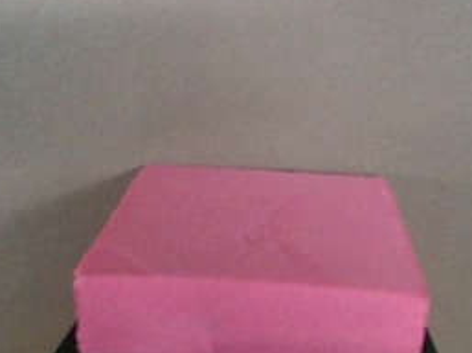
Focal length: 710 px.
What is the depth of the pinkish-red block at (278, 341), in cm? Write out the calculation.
Actual span ≈ 5.7 cm
Edges: (79, 341), (421, 341)
Span in pixels = 421 - 79 = 342 px
Depth = focal length · actual span / span in pixels = 710 · 5.7 / 342 = 11.8 cm
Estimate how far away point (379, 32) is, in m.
0.17
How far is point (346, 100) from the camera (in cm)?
17.1
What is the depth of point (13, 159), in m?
0.17
